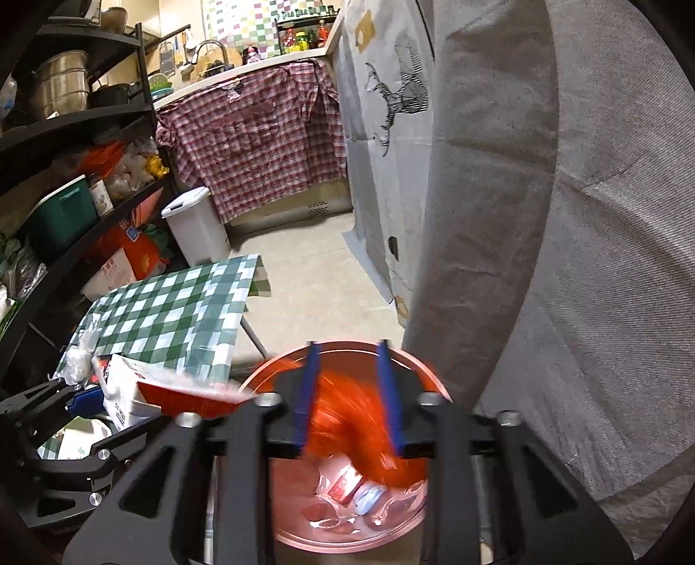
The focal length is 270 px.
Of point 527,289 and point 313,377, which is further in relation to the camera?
point 527,289

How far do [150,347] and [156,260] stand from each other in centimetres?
77.3

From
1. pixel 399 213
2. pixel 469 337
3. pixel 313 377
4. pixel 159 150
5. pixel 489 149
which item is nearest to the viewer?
pixel 313 377

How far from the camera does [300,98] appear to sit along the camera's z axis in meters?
0.879

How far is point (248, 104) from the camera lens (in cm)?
87.9

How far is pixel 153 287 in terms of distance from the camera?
0.447m

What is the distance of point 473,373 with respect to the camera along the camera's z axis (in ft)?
0.961

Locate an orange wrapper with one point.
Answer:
(348, 417)

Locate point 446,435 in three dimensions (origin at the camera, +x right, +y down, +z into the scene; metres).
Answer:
(0.027, 0.041, 0.061)

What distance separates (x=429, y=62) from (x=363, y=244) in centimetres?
81.9

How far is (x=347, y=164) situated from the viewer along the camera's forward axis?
103.4cm

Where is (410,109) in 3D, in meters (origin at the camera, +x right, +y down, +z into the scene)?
(0.087, -0.243, 0.305)

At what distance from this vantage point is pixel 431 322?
309 millimetres

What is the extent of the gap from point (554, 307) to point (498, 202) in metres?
0.095

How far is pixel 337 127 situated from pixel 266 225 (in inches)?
23.56

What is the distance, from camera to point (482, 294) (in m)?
0.237

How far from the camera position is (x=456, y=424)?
66mm

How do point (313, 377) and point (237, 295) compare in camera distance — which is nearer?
point (313, 377)
